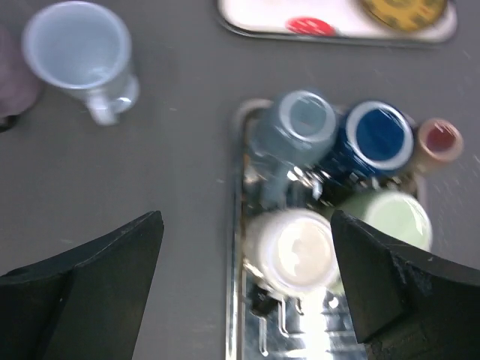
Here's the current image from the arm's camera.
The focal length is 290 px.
* **the white mug at pixel [76, 44] ahead of fingertips along the tool axis (metres):** 0.198
* **the white mug at pixel [76, 44] side-to-side offset from the gripper axis (metres; use signs: + is right):** -0.165
* **the tray at pixel [312, 328] horizontal offset from tool tip (metres; positive means right):** +0.081
* **the tray at pixel [312, 328] depth along approach from the gripper tips (metres):** 0.008
